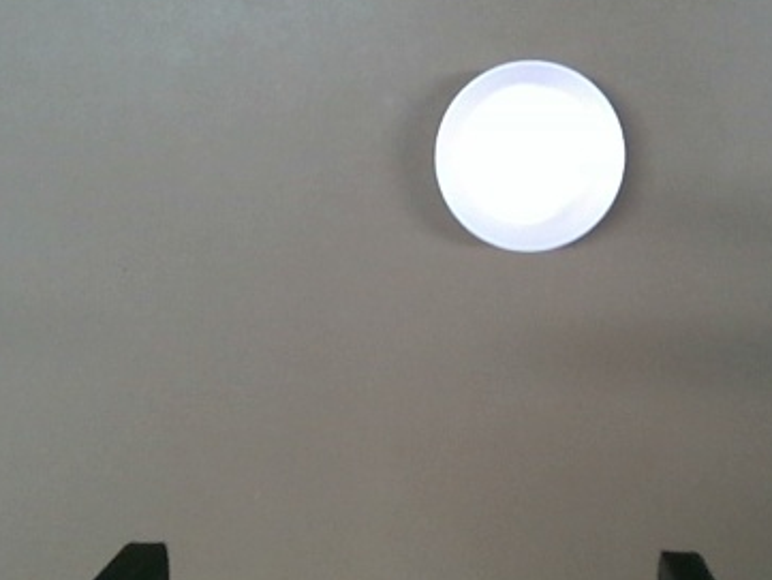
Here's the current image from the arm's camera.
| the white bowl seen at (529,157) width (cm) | 12.6 |
